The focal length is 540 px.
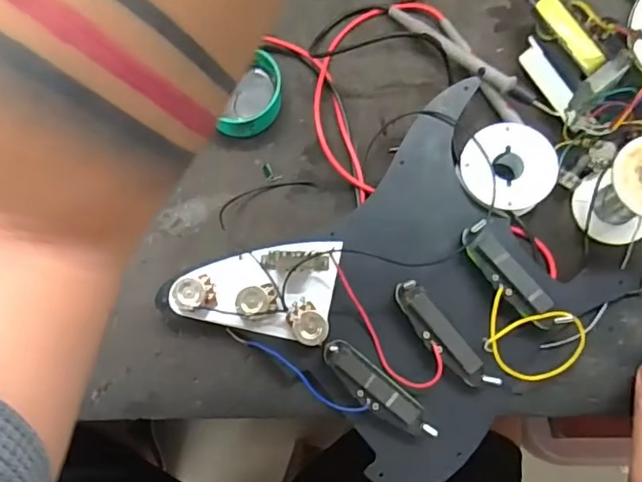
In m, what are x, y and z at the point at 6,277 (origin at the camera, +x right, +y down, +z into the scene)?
(-0.085, 0.010, 0.136)

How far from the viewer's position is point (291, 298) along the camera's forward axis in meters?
0.360

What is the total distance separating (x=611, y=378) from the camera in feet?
1.215

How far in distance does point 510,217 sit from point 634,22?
157 mm

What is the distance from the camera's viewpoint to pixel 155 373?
36.6cm

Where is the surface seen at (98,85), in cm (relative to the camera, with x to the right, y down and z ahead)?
(-5.8, -4.0, 13.8)

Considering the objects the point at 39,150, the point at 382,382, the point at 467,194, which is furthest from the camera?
the point at 467,194

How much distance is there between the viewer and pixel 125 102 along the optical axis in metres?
0.146

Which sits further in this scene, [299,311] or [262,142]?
[262,142]

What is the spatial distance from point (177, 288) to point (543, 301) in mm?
237

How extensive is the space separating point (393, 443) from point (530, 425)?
451 millimetres

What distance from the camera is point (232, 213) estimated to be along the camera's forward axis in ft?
1.291

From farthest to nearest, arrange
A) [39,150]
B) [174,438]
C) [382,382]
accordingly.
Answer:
[174,438] → [382,382] → [39,150]

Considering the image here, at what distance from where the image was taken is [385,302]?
1.225ft

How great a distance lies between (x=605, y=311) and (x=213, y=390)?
0.271m

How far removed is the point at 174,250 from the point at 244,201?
0.212 ft

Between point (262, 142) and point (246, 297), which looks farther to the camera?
point (262, 142)

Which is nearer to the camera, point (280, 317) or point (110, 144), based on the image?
point (110, 144)

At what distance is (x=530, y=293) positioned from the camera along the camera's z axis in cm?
35.7

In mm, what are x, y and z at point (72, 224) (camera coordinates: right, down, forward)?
(-72, -5, 149)

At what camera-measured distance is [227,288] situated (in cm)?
36.5

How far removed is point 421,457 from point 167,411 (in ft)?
0.577

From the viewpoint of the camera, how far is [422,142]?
0.393 meters
